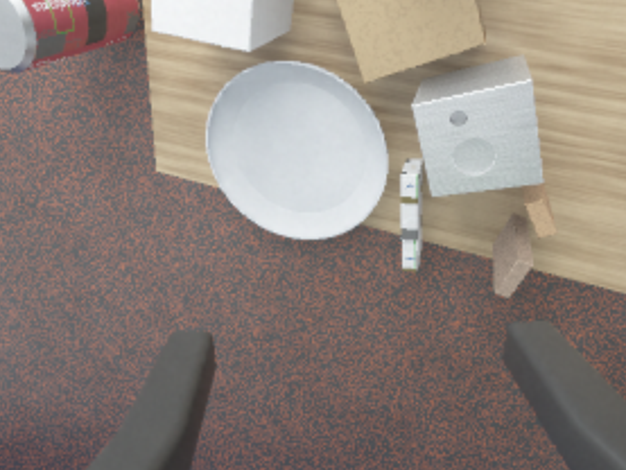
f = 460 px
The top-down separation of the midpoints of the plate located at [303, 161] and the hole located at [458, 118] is 14.4 cm.
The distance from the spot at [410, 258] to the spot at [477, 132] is 13.8 cm.
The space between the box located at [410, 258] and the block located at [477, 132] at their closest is 1.2 cm.
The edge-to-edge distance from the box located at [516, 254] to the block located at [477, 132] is 5.6 cm.
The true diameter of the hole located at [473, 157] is 2.6 cm.
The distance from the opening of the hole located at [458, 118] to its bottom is 0.8 cm.
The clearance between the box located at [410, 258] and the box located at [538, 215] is 7.2 cm.
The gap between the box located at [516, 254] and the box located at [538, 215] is 1.4 cm.
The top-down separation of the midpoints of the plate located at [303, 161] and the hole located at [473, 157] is 14.7 cm.
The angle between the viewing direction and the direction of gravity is 37 degrees.
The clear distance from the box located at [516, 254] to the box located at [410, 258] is 5.9 cm.
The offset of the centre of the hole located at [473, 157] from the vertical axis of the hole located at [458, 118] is 2.8 cm.
